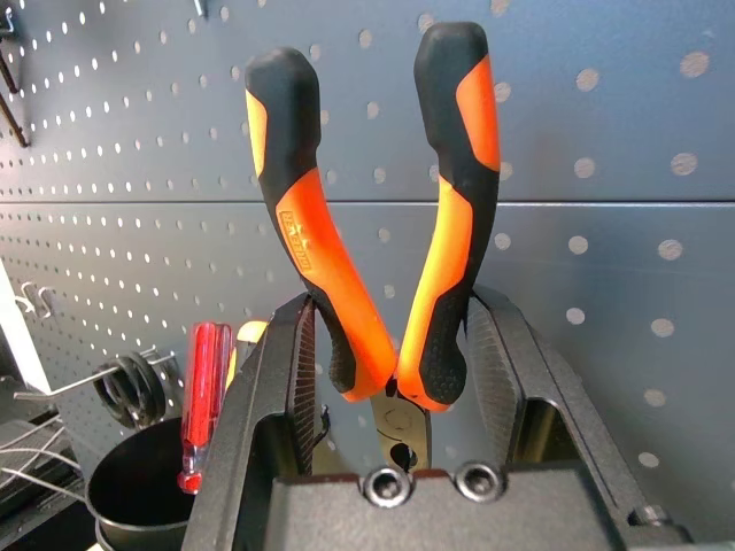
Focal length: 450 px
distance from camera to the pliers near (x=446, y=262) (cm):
10
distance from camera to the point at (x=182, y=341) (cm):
34
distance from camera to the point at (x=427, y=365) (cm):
11
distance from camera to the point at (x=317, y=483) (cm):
6
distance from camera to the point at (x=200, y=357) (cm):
26
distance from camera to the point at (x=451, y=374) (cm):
12
